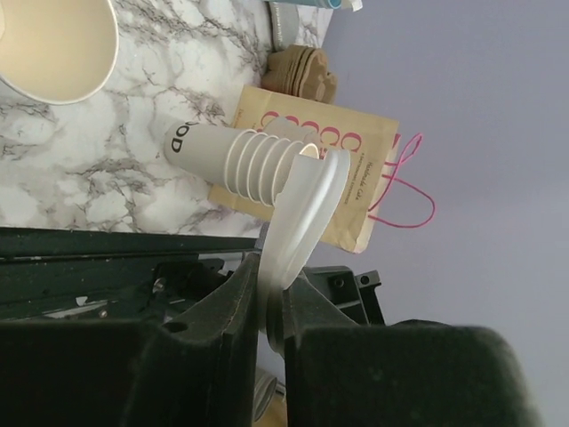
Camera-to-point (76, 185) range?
36.9 cm or so.
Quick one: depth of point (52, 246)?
Roughly 37.1 cm from the viewpoint.
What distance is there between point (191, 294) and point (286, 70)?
It's about 41.8 cm.
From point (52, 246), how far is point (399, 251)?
They're about 66.5 cm apart.
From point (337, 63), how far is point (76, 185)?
Approximately 70.2 cm.
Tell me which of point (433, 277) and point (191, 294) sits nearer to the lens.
The nearer one is point (191, 294).
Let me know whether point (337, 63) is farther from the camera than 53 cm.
yes
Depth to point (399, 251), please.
Point (399, 251) sits about 79.4 cm away.
